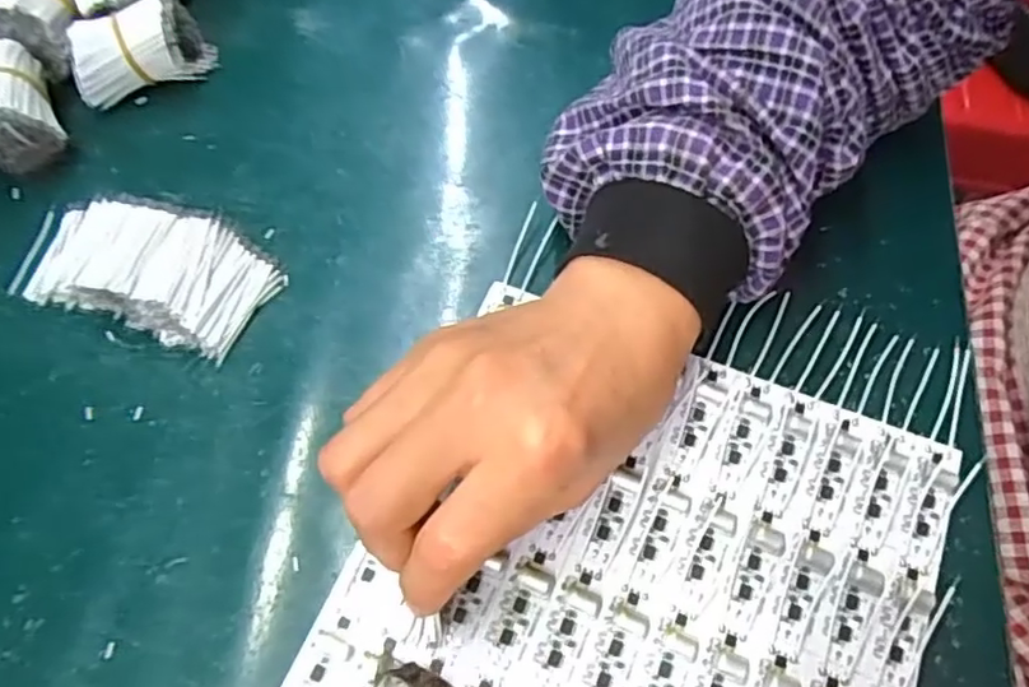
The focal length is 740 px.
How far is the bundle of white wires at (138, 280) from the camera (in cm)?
30.6
